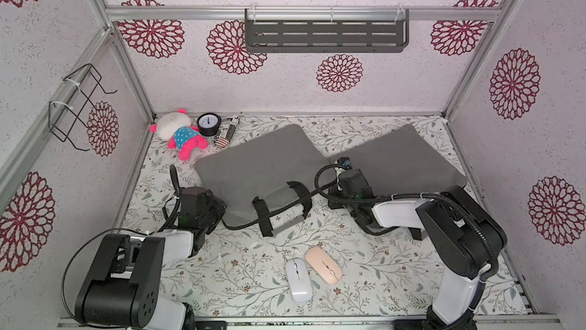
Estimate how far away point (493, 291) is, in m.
0.83
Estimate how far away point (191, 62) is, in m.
1.10
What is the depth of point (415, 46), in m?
1.06
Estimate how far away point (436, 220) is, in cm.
51.7
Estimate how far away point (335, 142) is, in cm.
115.6
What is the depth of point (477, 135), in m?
1.13
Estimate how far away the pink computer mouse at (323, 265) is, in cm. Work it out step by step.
Edge pixels: (308, 248), (338, 282)
True size ≈ 12.1 cm
Size in pixels = √((338 − 308)² + (282 − 248)²) = 45 px
Focal length ≈ 310 px
Distance = focal length × true size / size in pixels = 310 × 12.1 / 45 = 83.4 cm
